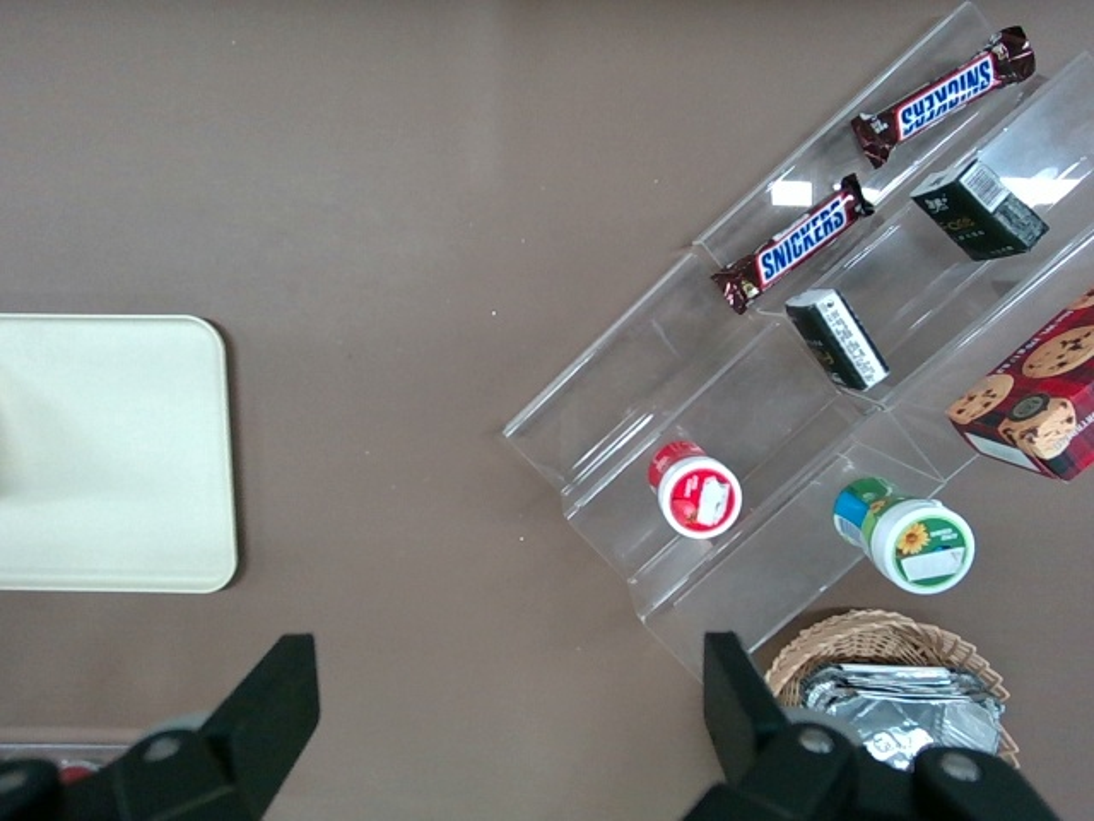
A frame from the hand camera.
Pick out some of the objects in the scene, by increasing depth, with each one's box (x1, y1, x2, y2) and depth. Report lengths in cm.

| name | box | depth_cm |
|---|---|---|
| white sunflower-label container | [834, 477, 976, 595] | 37.5 |
| red and white container | [648, 441, 742, 539] | 40.2 |
| small black box | [785, 289, 889, 390] | 42.7 |
| chocolate candy bar | [711, 174, 873, 313] | 50.9 |
| woven wicker basket | [766, 611, 1019, 768] | 61.7 |

